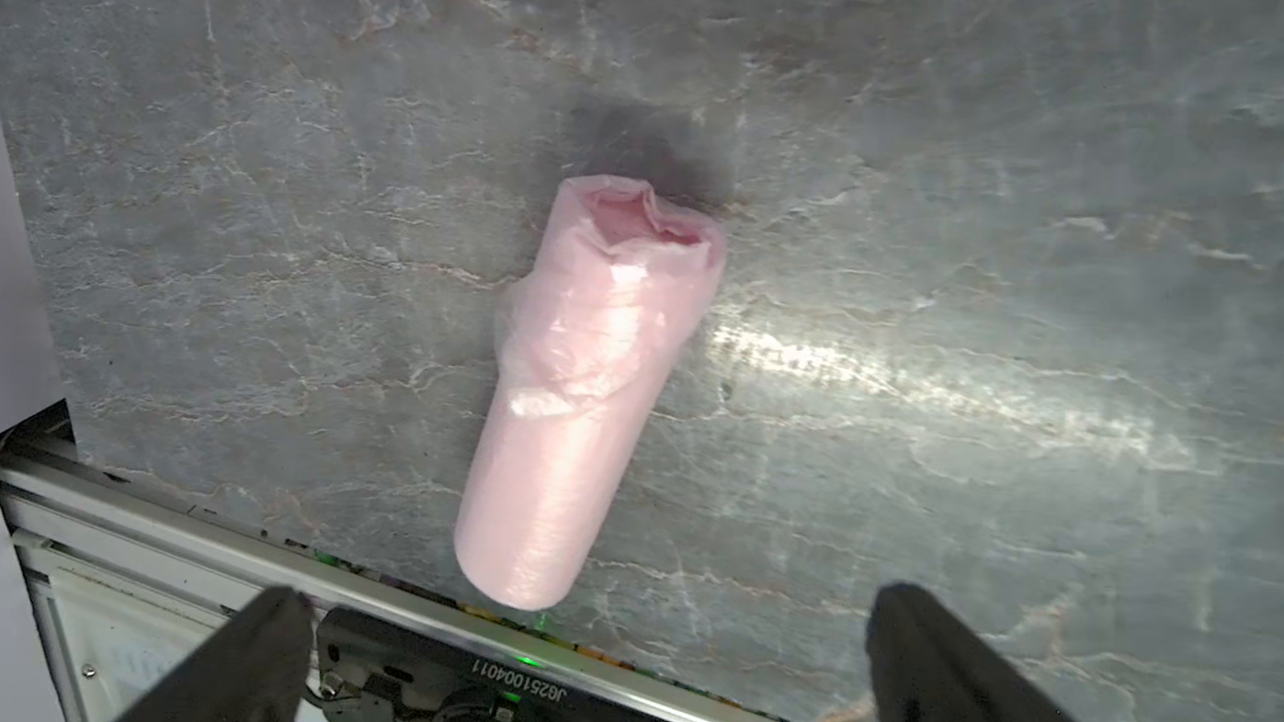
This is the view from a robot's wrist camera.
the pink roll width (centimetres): 4.5
